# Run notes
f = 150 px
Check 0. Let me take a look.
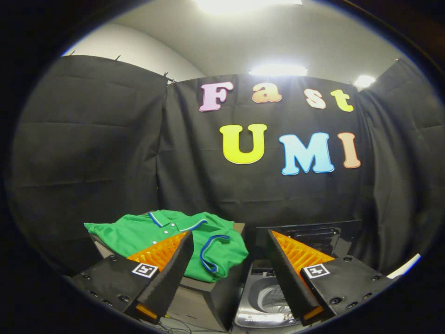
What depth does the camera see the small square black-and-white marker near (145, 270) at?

6.1 cm

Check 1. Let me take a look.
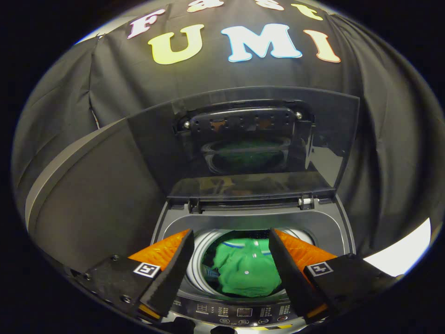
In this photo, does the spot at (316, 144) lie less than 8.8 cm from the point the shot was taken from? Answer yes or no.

no

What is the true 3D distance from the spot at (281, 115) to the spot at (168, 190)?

28.8 cm

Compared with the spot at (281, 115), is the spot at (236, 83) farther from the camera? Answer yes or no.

yes

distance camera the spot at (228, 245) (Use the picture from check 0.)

27.3 cm

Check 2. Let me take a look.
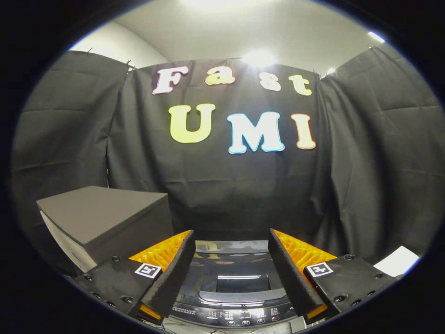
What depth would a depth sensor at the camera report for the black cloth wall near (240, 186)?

92.5 cm

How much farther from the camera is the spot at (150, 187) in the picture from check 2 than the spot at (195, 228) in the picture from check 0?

58.8 cm

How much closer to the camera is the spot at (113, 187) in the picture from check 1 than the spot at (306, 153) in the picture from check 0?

67.9 cm

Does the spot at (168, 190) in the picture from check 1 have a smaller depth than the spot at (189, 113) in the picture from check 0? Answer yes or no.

yes

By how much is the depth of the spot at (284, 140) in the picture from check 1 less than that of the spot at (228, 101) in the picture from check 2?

78.4 cm

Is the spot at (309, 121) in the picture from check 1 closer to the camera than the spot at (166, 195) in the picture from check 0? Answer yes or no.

yes

